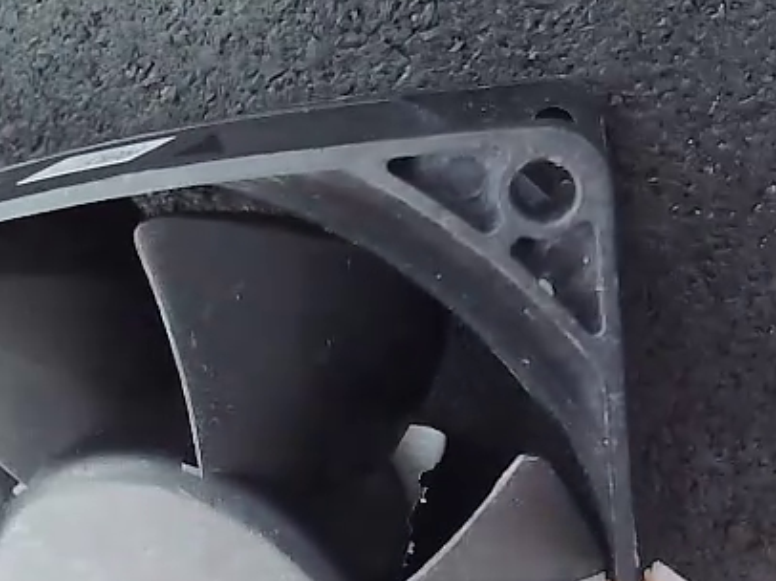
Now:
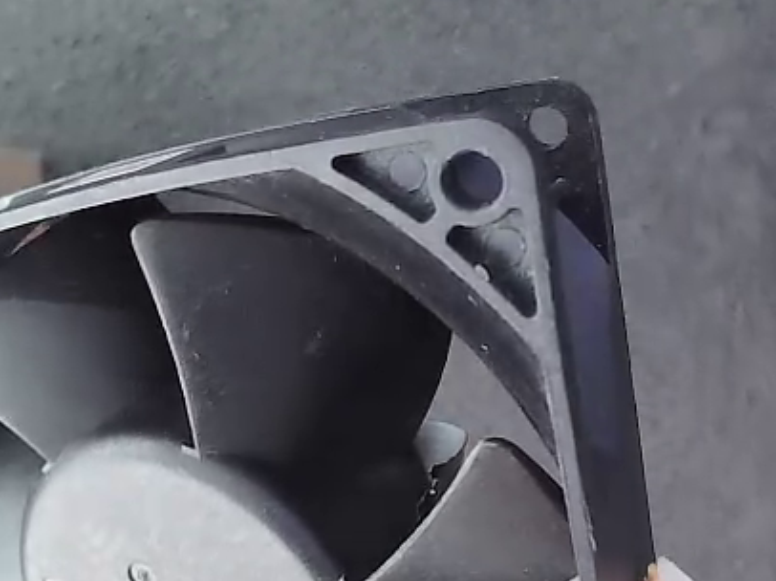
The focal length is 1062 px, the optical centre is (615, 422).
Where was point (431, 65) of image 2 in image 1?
out of view
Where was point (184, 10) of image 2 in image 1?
out of view
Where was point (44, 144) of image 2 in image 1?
out of view
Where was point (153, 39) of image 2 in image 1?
out of view
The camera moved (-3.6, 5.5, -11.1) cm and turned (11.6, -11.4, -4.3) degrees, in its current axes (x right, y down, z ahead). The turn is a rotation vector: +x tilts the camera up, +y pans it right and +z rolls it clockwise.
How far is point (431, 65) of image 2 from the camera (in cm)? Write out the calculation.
Match in image 1: out of view, so can't triangulate
Depth by eye ≈ 22.8 cm
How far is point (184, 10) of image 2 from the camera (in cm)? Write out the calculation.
Match in image 1: out of view, so can't triangulate
Depth by eye ≈ 23.5 cm
